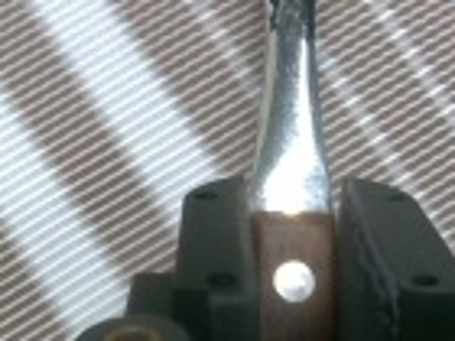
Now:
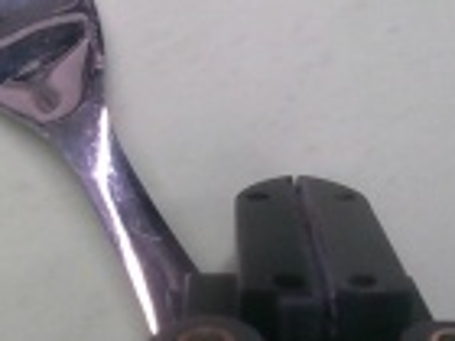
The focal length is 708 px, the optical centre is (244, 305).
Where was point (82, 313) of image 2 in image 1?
out of view
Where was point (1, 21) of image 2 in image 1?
out of view
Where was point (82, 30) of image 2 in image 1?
out of view
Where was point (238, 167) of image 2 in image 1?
out of view
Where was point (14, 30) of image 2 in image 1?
out of view
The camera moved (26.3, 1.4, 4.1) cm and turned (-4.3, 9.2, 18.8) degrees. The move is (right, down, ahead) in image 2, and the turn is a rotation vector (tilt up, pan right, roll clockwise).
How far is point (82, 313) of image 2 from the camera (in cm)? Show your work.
Same point in image 1: out of view, so can't triangulate
Depth: about 10.7 cm
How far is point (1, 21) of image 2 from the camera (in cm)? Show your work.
Same point in image 1: out of view, so can't triangulate
Depth: about 10.7 cm
